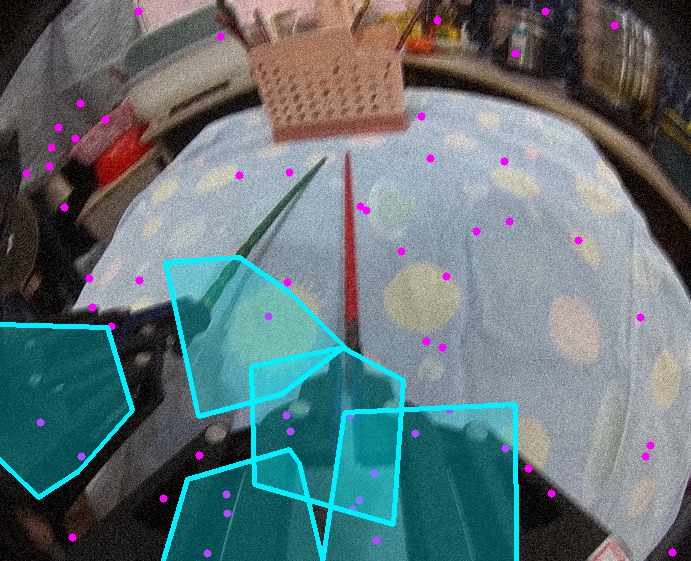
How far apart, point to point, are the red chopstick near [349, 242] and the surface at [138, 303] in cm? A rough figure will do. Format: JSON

{"estimate_cm": 20}

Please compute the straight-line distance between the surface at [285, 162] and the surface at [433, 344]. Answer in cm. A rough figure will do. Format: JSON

{"estimate_cm": 26}

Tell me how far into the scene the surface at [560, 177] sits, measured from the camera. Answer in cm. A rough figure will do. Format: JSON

{"estimate_cm": 20}

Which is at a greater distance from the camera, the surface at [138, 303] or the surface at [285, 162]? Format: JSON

{"estimate": "surface at [285, 162]"}

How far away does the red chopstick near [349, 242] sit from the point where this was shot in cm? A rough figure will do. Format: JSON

{"estimate_cm": 19}

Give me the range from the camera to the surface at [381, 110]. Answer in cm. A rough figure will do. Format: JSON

{"estimate_cm": 27}

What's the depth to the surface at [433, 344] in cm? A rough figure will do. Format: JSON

{"estimate_cm": 14}

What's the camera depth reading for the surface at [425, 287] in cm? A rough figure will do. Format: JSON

{"estimate_cm": 16}

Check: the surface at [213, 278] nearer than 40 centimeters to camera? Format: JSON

{"estimate": true}

